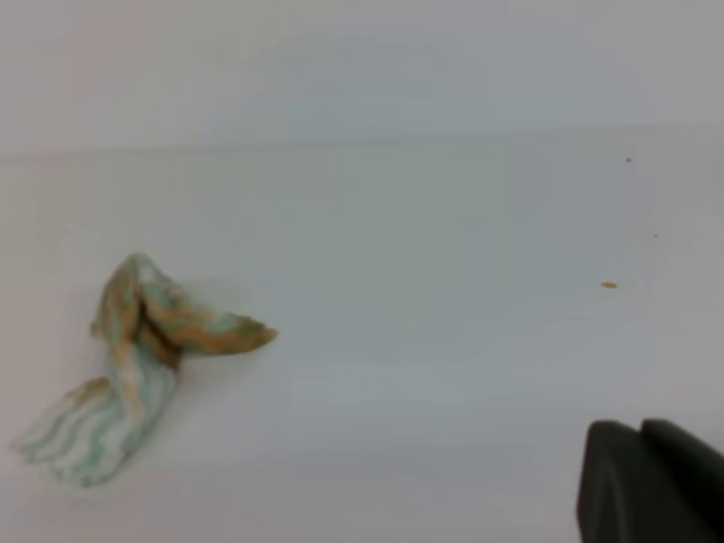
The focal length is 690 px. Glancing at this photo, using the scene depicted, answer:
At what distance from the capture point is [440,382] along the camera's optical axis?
37.3cm

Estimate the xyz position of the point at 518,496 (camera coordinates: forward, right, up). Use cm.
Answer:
(31.8, 7.2, -10.4)

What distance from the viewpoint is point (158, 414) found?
1.117 ft

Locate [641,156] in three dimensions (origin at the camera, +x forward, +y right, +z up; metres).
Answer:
(0.552, 0.219, 0.090)

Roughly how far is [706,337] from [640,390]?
0.07 metres

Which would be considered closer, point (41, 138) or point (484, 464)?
point (484, 464)

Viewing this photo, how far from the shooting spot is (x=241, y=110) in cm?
58.3

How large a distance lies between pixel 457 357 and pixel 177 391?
154 mm

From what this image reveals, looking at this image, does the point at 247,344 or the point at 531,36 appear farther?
the point at 531,36

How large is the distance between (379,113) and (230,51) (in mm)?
131

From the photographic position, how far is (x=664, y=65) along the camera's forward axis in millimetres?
564

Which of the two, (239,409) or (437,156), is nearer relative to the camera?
(239,409)

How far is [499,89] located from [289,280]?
0.866 ft

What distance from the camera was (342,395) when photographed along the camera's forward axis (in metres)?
0.36

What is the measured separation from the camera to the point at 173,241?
1.509ft

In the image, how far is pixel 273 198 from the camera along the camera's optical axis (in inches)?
20.20

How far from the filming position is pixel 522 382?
378mm

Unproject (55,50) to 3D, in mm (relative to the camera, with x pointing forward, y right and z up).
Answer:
(540, -237, 171)

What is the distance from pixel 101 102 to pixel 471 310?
13.83 inches

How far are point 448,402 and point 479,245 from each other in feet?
0.50

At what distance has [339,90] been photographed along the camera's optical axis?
0.58m
